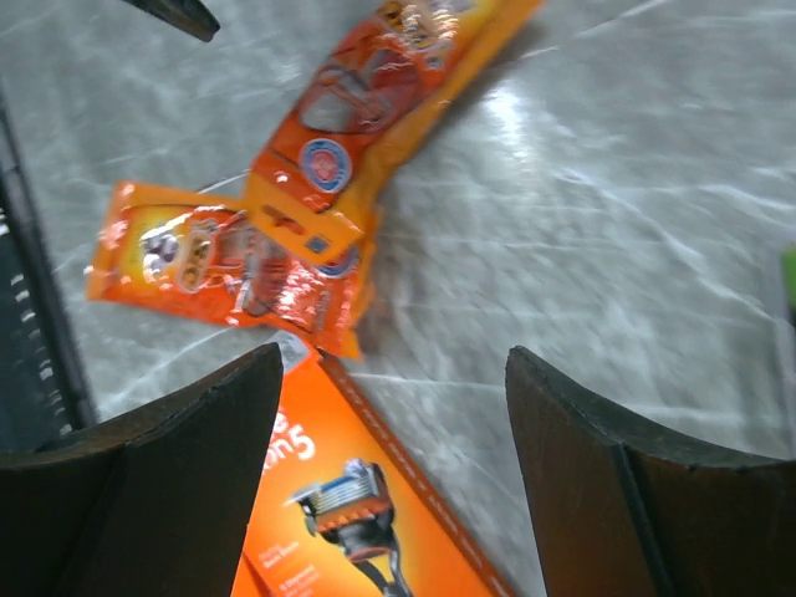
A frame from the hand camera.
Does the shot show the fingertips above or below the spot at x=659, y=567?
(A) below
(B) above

B

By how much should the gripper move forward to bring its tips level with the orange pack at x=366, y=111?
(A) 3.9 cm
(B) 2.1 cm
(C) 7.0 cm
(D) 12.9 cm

D

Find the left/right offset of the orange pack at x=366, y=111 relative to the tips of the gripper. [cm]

1.5 cm to the left

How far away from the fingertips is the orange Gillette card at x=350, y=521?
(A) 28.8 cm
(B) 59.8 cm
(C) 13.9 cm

C

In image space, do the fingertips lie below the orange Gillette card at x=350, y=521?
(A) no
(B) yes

A

